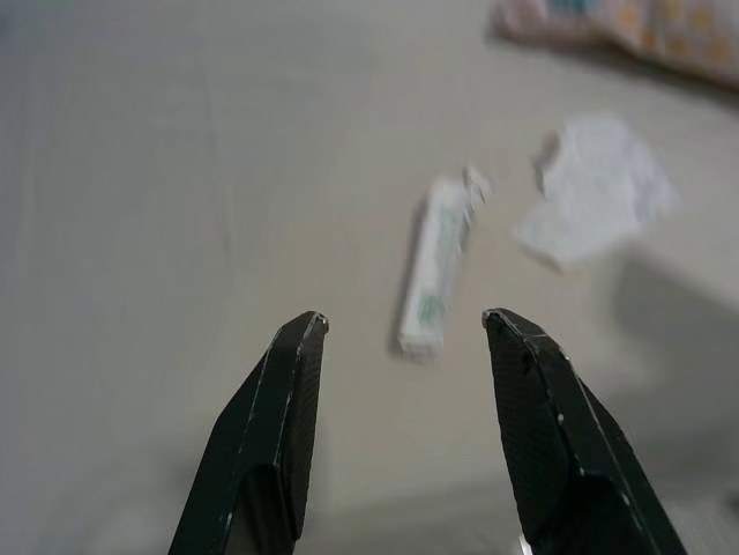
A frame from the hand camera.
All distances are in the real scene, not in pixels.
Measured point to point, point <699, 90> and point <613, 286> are 21 cm apart.
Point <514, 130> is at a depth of 42 cm.
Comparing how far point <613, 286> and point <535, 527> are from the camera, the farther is point <613, 286>.
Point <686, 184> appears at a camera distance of 37 cm.
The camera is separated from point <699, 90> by 40 cm.
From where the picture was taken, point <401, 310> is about 36 cm away.
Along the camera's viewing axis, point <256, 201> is 45 cm out.
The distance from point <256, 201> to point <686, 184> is 37 cm.
